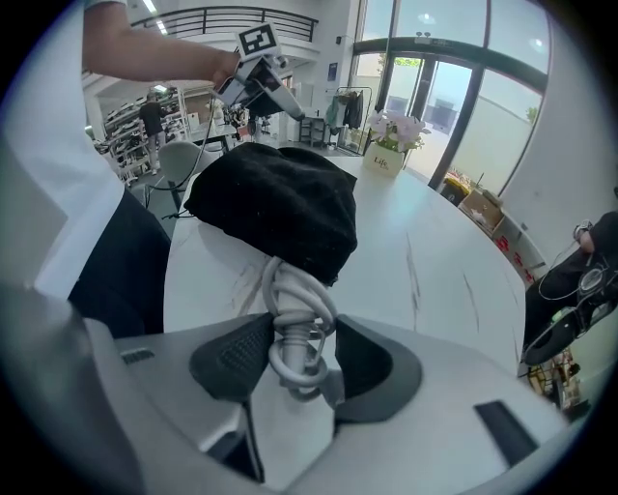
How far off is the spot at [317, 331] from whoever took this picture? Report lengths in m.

It's 0.088 metres away.

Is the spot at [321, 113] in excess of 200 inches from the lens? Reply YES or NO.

NO

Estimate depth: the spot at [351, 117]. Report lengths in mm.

Around 2275 millimetres.

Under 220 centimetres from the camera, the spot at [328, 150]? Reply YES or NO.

NO

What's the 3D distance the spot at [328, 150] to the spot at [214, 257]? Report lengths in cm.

Roughly 397.5 centimetres.

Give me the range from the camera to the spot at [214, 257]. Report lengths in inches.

About 6.2 inches.

